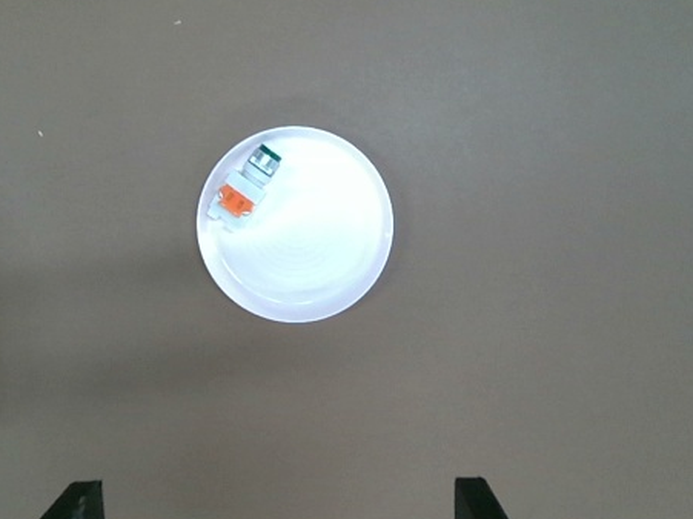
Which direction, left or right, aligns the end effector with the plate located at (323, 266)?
right
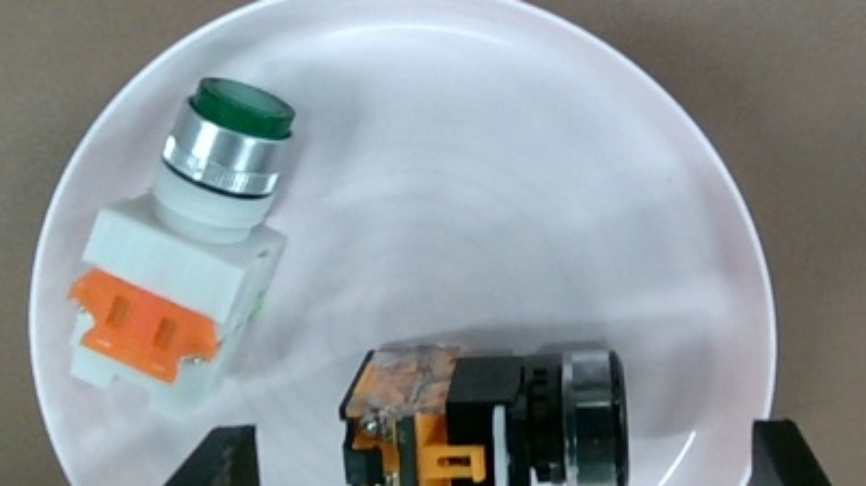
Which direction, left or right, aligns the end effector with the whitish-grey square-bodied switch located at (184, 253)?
left
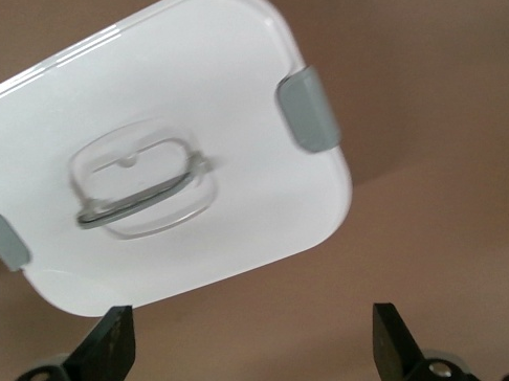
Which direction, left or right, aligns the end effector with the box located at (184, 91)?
left
